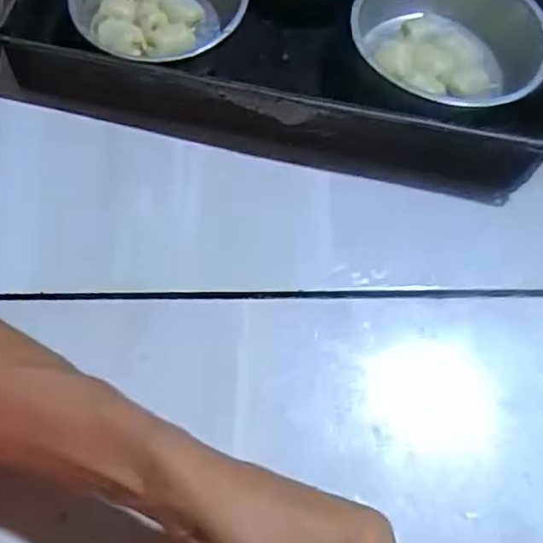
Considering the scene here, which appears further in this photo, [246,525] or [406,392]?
[406,392]

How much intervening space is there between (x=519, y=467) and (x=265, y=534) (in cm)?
23.4

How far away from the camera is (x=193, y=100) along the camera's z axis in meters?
0.486

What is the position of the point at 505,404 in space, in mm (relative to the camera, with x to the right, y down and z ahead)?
(159, 90, 450)

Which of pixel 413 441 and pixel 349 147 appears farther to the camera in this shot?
pixel 349 147

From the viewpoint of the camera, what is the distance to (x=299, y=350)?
455mm

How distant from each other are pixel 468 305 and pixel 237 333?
0.567 ft

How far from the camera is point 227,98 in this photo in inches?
18.90

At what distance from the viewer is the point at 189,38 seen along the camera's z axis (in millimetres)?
527

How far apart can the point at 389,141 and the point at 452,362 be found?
0.568ft

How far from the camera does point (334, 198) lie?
0.532m

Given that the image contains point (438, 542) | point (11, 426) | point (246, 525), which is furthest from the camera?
point (438, 542)

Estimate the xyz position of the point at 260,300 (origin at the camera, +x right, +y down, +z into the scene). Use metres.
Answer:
(-0.009, 0.021, 0.465)

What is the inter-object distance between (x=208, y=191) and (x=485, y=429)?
29.0 centimetres

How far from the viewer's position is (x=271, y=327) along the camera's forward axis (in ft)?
1.500

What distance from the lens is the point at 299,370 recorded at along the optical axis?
1.481ft

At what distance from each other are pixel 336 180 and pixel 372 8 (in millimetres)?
173

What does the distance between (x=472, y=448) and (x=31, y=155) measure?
44.3cm

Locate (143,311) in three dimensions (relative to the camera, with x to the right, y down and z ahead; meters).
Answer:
(-0.096, 0.030, 0.456)

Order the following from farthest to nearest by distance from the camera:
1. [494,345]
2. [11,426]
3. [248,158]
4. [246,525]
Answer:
[248,158] > [494,345] > [11,426] > [246,525]

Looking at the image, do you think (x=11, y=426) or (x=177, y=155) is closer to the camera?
(x=11, y=426)

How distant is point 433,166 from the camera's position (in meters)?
0.499

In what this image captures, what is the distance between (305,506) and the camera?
0.284 meters
